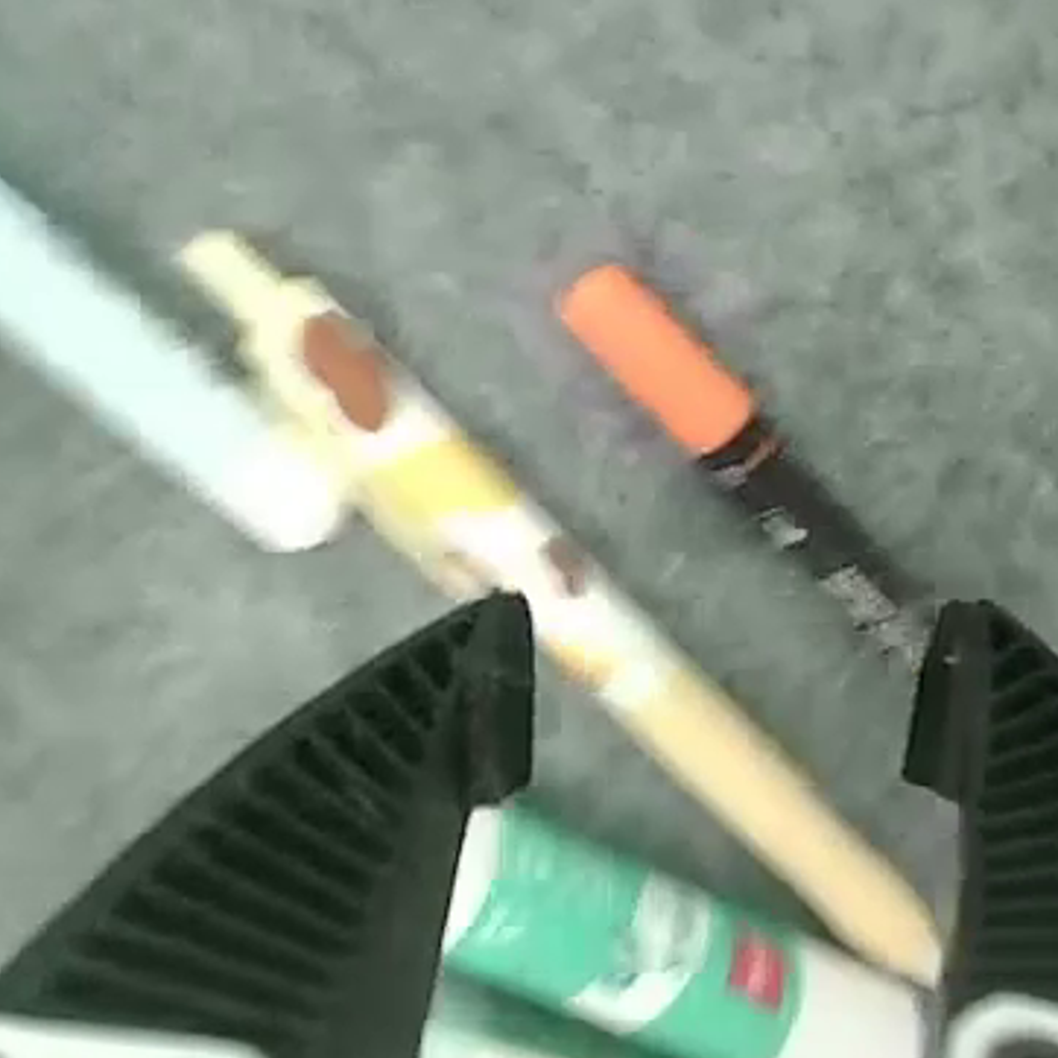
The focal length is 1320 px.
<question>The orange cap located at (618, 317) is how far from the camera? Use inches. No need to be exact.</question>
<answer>7in</answer>
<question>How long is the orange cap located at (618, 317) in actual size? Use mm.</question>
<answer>30mm</answer>
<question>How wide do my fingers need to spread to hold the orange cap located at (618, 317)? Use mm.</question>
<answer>11mm</answer>
